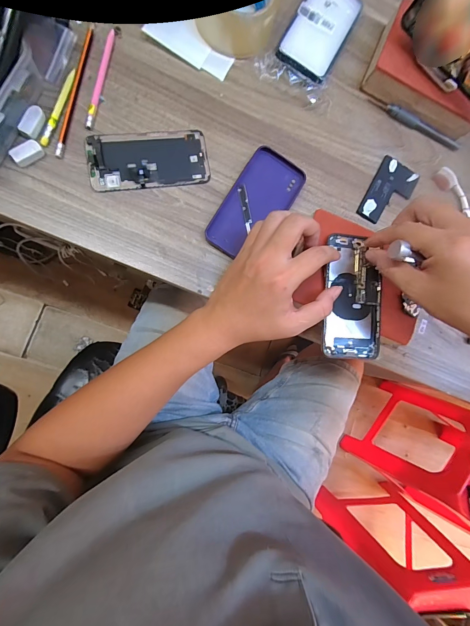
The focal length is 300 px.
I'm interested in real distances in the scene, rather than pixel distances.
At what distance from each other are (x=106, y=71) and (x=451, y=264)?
16.92 inches

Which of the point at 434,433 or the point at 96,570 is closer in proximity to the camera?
the point at 96,570

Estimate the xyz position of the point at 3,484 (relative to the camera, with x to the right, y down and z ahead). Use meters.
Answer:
(-0.176, 0.131, 0.231)

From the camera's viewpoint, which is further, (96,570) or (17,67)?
(17,67)

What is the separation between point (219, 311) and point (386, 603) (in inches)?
11.77

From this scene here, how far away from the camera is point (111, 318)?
104.5cm

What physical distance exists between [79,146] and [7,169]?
8.1 centimetres

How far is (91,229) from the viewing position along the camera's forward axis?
0.348m

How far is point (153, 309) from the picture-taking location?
0.542m

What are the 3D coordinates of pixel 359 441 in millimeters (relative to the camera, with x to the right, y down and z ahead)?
(430, 445, 1050)

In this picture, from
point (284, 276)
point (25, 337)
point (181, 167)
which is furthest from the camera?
point (25, 337)

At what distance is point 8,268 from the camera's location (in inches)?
38.68

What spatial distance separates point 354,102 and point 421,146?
115 mm

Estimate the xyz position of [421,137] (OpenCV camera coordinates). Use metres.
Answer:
(0.263, -0.248, 0.429)

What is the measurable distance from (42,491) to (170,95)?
1.443 ft

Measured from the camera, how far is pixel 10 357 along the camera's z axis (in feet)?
3.172

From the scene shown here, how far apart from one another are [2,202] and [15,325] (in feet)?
2.615

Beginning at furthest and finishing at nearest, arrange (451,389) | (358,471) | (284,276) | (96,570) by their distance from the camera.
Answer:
(358,471) → (451,389) → (284,276) → (96,570)

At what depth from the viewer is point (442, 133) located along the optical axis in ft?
1.404

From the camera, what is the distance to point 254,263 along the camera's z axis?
303mm

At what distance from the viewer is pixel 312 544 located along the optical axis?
0.306 m

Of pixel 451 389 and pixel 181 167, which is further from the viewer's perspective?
pixel 451 389

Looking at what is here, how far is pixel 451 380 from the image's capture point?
0.410m
